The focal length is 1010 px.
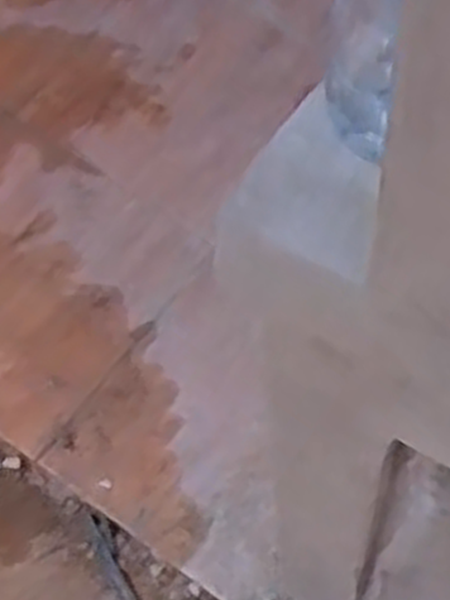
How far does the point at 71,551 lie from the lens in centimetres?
125.5

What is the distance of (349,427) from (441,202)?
25.9 centimetres

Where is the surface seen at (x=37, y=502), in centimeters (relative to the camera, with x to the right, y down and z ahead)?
(-23.6, 25.7, 128.8)

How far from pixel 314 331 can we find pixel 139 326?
81.4 centimetres

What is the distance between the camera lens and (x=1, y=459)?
130.8 centimetres

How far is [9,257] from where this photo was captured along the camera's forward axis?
1.413 meters

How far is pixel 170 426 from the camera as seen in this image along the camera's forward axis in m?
1.281

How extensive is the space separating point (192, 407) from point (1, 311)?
29.9 centimetres

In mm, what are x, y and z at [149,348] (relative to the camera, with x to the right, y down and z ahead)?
(-97, 64, 1331)

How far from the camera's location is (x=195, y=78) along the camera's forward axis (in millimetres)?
1474

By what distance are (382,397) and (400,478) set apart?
6.29 inches

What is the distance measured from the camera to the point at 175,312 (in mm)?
1337

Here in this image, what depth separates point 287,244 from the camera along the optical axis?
0.497 meters

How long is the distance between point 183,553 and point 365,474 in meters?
0.606

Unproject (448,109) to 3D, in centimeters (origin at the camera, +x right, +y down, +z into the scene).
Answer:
(7.7, -6.6, 35.0)

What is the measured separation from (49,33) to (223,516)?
76.7 centimetres

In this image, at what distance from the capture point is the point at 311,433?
67.2 centimetres

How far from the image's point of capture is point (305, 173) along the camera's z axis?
19.83 inches

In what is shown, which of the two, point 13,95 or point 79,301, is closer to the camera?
point 79,301
